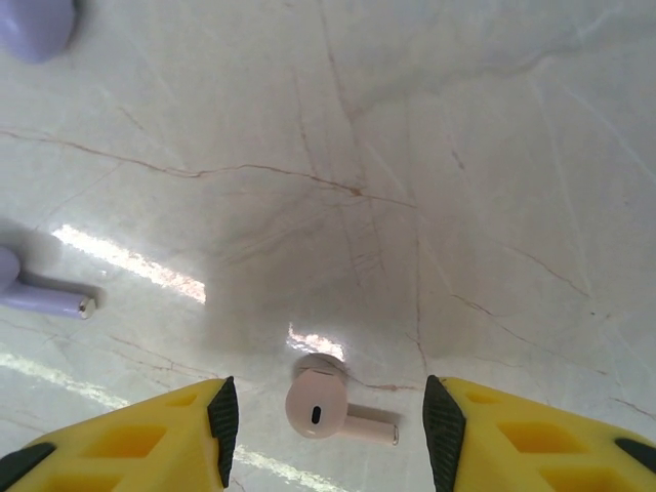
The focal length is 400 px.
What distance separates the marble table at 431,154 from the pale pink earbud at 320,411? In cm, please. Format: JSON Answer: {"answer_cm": 6.6}
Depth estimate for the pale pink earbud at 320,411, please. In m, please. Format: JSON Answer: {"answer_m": 0.098}
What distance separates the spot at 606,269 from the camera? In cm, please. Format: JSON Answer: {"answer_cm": 9.5}
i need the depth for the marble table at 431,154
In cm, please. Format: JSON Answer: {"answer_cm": 8.8}
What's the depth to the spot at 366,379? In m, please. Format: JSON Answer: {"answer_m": 0.107}
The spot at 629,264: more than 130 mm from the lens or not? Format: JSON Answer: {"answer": false}
